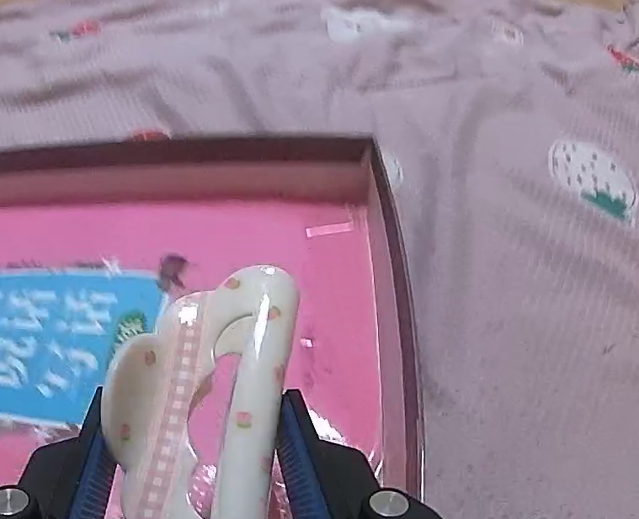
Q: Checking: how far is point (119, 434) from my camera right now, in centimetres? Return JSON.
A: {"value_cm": 10.0}
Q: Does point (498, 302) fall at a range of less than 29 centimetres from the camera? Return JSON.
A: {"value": true}
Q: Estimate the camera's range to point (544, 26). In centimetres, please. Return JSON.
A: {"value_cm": 45.7}
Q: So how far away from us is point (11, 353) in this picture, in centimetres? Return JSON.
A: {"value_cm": 20.0}
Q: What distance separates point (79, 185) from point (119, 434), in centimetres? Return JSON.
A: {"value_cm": 21.4}
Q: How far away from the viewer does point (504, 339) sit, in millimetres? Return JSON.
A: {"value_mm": 212}
